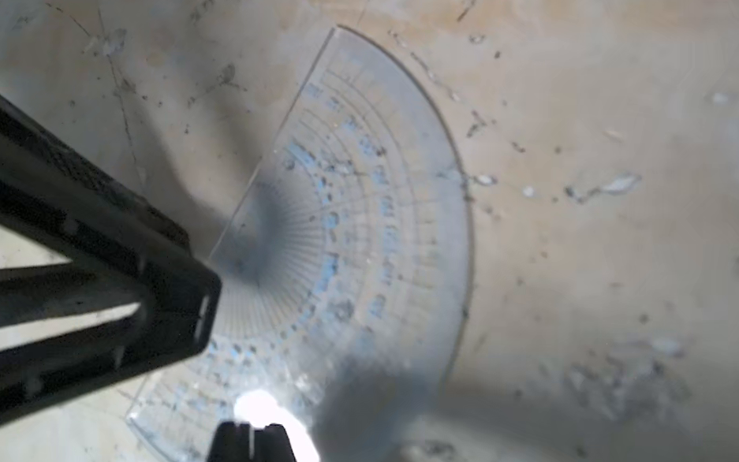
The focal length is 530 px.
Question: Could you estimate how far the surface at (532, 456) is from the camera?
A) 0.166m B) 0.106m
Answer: B)

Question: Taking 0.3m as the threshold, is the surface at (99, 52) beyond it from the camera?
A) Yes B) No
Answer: B)

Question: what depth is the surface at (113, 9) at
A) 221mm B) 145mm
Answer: B)

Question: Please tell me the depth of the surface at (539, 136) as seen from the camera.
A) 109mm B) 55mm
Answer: A)

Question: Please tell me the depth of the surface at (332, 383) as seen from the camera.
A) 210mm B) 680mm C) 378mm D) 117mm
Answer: D)

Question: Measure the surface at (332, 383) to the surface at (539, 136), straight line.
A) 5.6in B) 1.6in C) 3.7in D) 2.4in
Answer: D)

